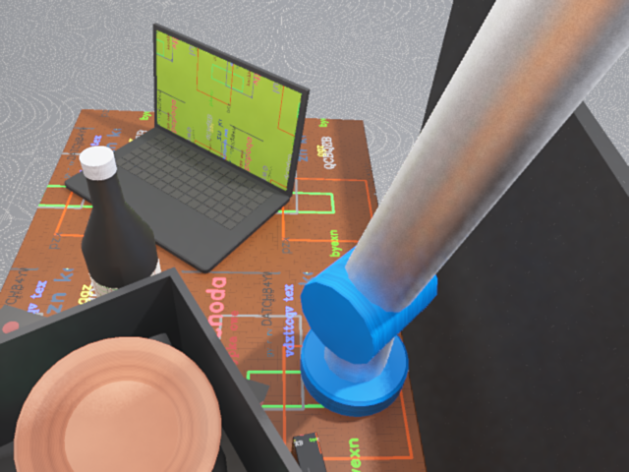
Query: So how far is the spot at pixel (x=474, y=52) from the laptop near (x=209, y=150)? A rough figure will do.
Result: 701 mm
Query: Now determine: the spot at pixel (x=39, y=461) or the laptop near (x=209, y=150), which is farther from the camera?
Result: the laptop near (x=209, y=150)
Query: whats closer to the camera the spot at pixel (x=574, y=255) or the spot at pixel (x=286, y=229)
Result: the spot at pixel (x=574, y=255)
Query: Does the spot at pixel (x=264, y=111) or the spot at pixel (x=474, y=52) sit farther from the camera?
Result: the spot at pixel (x=264, y=111)
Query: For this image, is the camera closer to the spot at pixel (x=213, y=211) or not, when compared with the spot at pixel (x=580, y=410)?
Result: no
